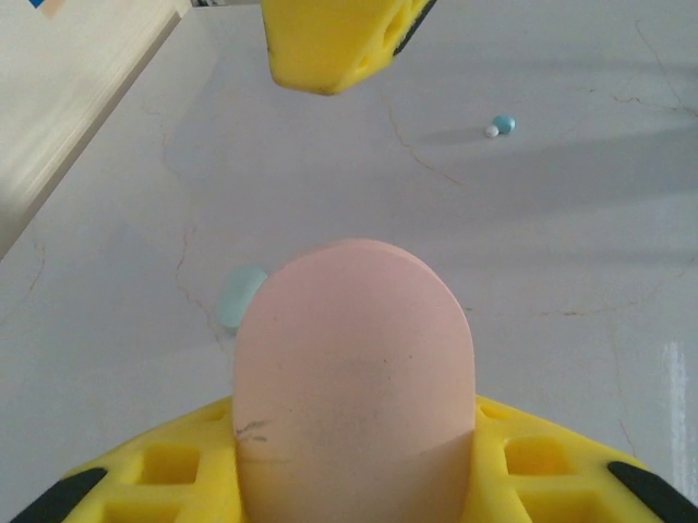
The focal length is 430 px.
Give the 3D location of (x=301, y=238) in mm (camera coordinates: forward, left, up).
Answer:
(409, 46, 20)

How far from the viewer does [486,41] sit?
0.500 m

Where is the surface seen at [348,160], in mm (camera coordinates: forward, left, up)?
(448, 2, 103)

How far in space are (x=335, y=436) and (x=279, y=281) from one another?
26mm

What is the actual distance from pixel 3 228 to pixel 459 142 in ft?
1.720

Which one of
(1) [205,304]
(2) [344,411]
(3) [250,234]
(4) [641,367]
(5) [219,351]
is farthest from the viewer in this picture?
(3) [250,234]

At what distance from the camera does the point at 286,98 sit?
0.521 meters

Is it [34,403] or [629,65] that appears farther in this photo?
[629,65]

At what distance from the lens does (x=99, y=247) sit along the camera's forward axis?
45.7 cm

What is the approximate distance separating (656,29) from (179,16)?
68.1cm

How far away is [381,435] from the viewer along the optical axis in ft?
0.223

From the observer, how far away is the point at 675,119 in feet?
1.285

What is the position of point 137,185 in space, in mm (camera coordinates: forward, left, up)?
(495, 246, 85)

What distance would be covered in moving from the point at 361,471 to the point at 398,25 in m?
0.095

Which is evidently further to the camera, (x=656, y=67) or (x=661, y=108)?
(x=656, y=67)

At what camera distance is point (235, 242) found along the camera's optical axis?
0.423 metres

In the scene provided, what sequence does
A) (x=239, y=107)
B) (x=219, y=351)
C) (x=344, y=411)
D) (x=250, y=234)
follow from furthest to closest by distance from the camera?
(x=239, y=107)
(x=250, y=234)
(x=219, y=351)
(x=344, y=411)

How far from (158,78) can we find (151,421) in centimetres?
47.8

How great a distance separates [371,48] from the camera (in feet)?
0.304

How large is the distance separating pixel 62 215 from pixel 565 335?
1.763ft

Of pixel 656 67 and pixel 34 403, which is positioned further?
pixel 656 67

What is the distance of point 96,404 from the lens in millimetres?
363

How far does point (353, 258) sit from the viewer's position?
69 millimetres
